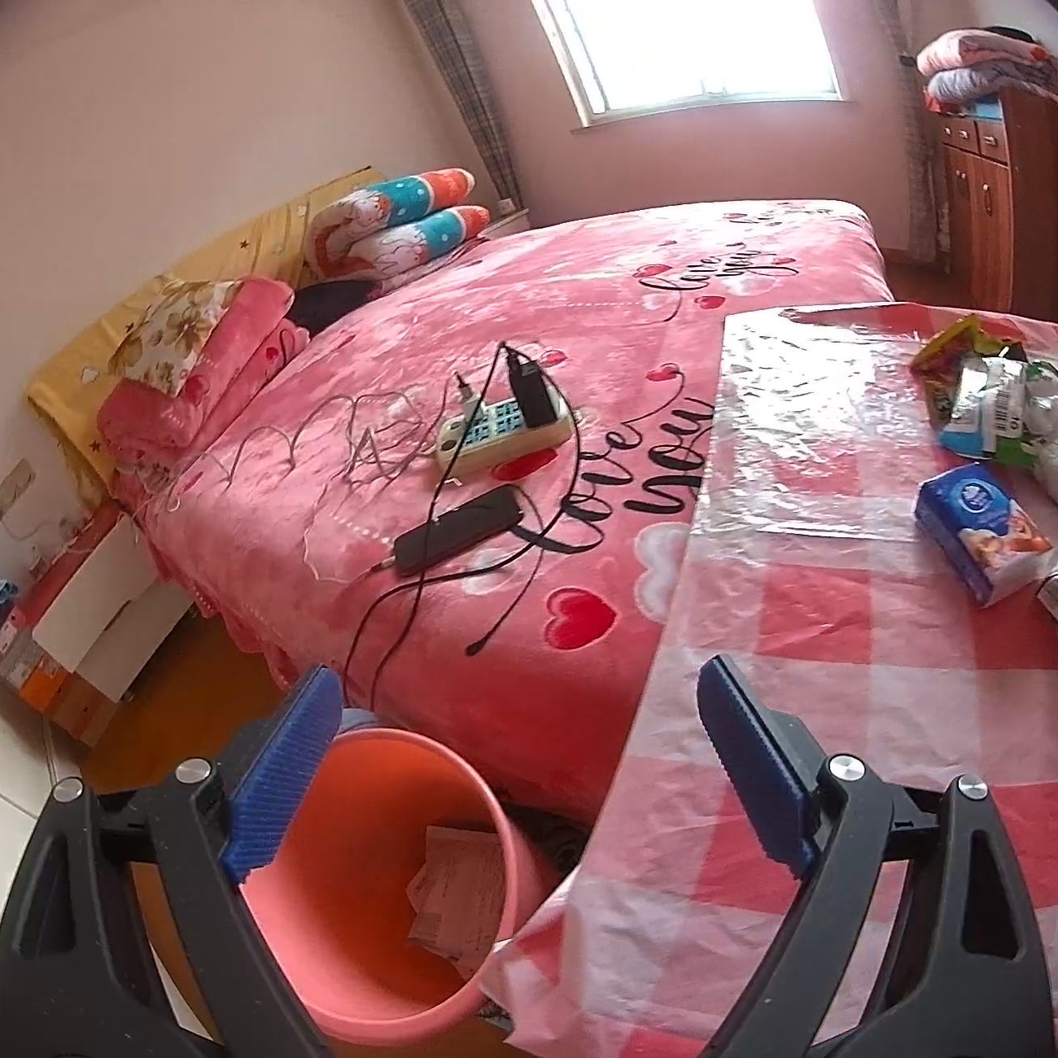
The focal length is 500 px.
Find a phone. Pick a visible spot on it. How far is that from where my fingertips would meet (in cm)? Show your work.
Where the fingertips would meet: pixel (517, 662), depth ~ 13.1 cm
Phone: pixel (491, 512), depth ~ 50.6 cm
Ahead = object depth - fingertip depth = 50.6 - 13.1 = 37.5 cm
Right of the fingertips ~ -2.7 cm
Down from the fingertips ~ -5.5 cm
Straight-line distance = sqrt(ahead**2 + right**2 + down**2) = sqrt(37.5**2 + (-2.7)**2 + (-5.5)**2) = 38.0 cm
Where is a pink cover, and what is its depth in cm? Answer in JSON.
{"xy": [622, 303], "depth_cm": 80.3}
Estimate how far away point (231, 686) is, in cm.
115.4
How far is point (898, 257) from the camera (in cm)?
162.4
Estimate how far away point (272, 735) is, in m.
0.082
